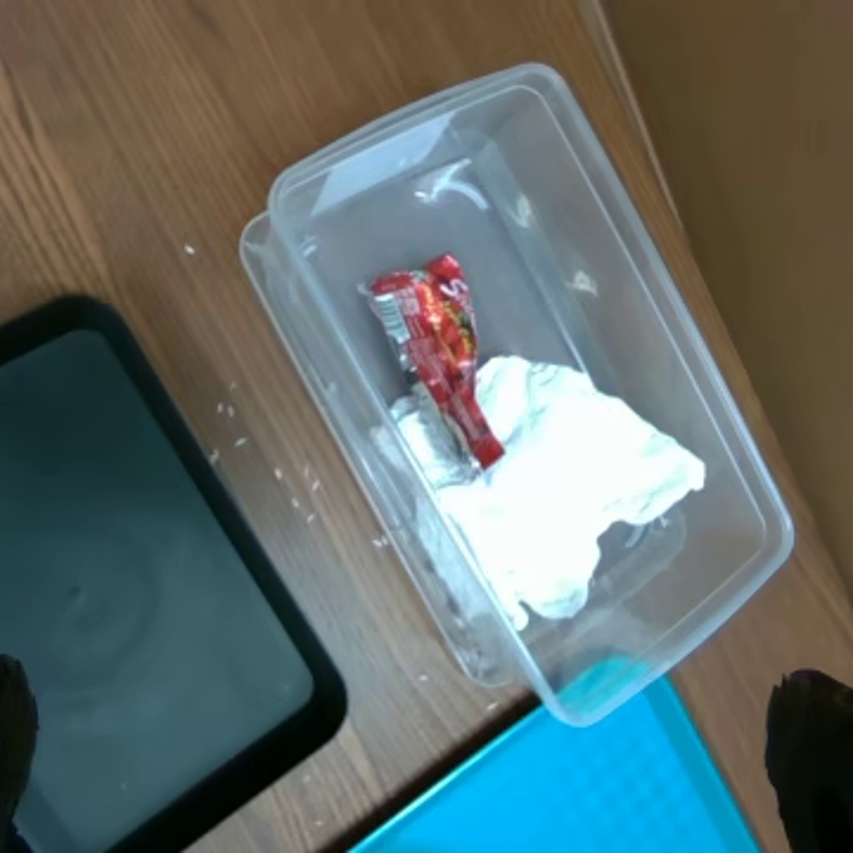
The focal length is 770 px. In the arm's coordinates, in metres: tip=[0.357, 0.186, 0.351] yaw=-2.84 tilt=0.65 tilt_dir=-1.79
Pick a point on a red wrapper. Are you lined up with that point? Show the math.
Red wrapper: pixel (420, 297)
Where the gripper would land if it went straight down: (173, 544)
Gap right in the image: about 0.137 m
Gap up in the image: about 0.149 m
Image right, in the arm's axes = (cos(yaw), sin(yaw)) = (cos(-2.84), sin(-2.84)) = (-0.955, -0.297)
Image up, in the arm's axes = (-sin(yaw), cos(yaw)) = (0.297, -0.955)
Move = gap right * image right + gap up * image up = 0.137 * (-0.955, -0.297) + 0.149 * (0.297, -0.955) = (-0.087, -0.183) m
Target = tip + move = (0.357, 0.186) + (-0.087, -0.183) = (0.270, 0.003) m
Distance to move = sqrt((-0.087)^2 + (-0.183)^2) = 0.203 m
Lined up (within 0.02 m)? 0.203 >= 0.02, so no
